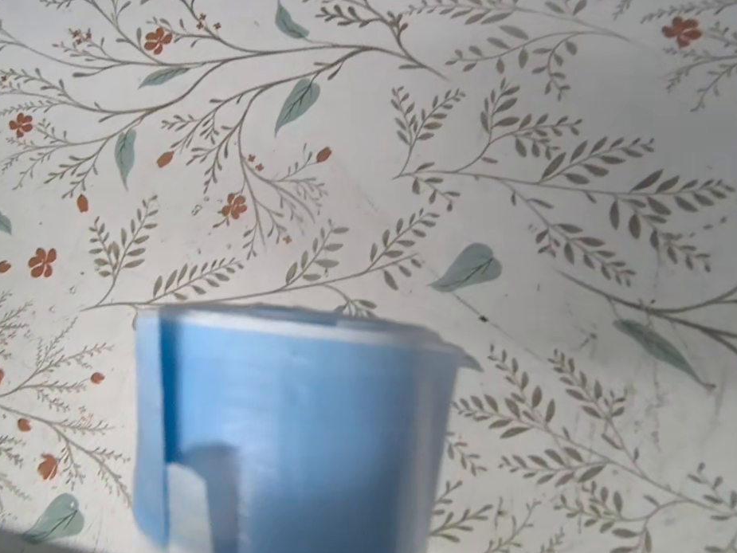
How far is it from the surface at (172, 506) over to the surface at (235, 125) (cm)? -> 24.8 cm
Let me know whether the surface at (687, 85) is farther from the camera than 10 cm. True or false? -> true
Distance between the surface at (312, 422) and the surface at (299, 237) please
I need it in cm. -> 20.4 cm
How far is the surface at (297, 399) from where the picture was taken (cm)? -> 6.8 cm
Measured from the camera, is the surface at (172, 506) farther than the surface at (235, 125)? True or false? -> false
